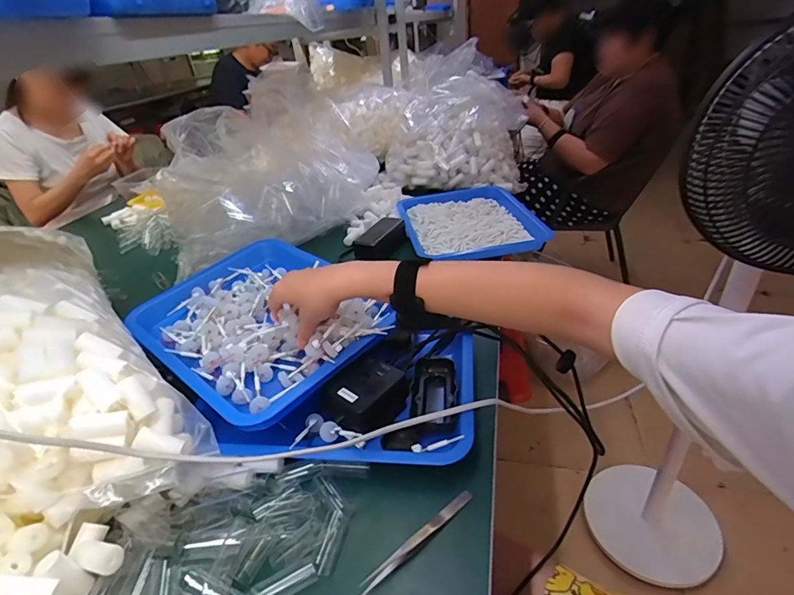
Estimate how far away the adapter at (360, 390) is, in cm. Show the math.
Opposite edges: (322, 393), (409, 393)
True size ≈ 10.2 cm
Size in pixels = 409 - 322 = 87 px
Focal length ≈ 430 px
Distance from the camera = focal length * true size / size in pixels = 430 * 10.2 / 87 = 50.4 cm
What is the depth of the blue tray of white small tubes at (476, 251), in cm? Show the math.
Opposite edges: (413, 249), (551, 229)
True size ≈ 30.5 cm
Size in pixels = sqrt((551 - 413)^2 + (249 - 229)^2) = 139 px
Distance from the camera = focal length * true size / size in pixels = 430 * 30.5 / 139 = 94.4 cm
